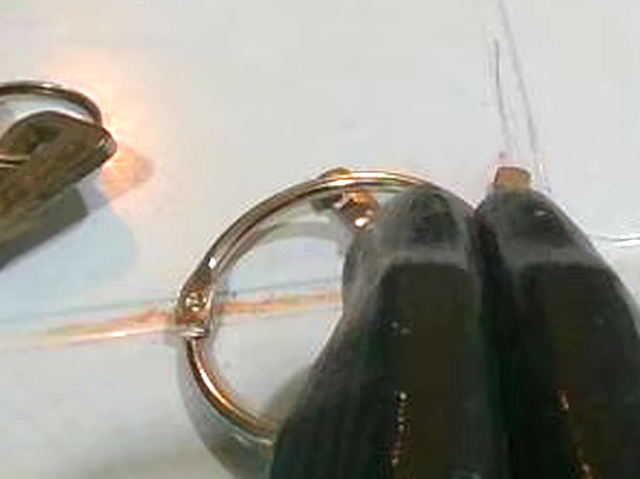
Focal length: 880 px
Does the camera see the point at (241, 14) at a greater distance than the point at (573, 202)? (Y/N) Y
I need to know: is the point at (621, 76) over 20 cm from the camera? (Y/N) N
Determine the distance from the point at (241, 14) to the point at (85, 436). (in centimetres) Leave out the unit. 8.5
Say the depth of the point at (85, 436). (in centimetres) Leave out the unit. 10.3
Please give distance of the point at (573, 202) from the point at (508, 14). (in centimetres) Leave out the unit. 5.0
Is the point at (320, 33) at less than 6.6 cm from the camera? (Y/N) N
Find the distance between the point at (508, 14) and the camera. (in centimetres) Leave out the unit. 16.1
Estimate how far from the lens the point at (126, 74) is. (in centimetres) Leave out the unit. 14.5
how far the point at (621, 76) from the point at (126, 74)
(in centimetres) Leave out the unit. 8.4
